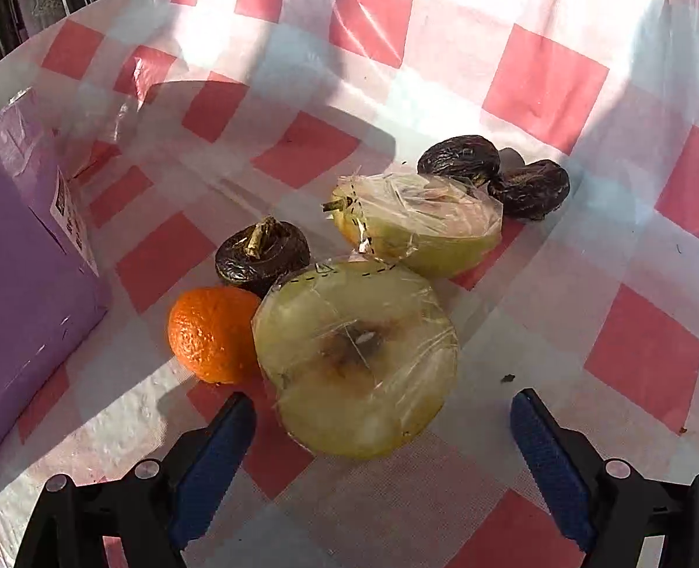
Between the cloth @ [644, 357] and the stem @ [260, 235], how far is it?
(A) 3 inches
(B) 7 inches
-> B
From this vantage point, how far off is the stem @ [260, 235]?
(A) 6 inches
(B) 23 inches
(C) 3 inches
(D) 11 inches
-> A
Depth reading at the spot at pixel [194, 337]?
-> 4 inches
